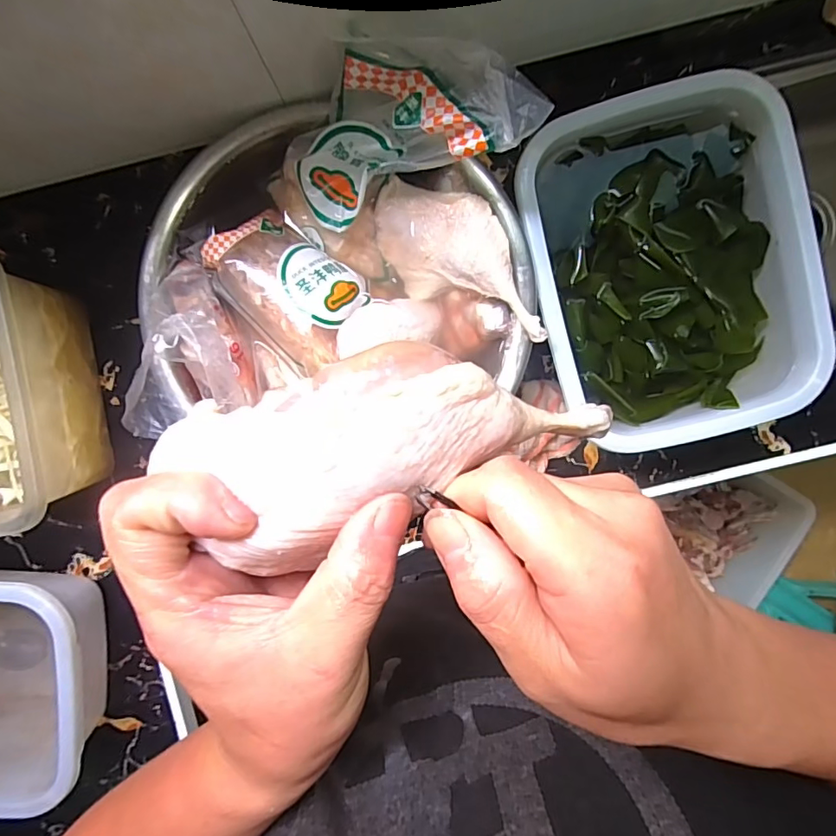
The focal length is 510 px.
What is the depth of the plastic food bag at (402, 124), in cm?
39.4
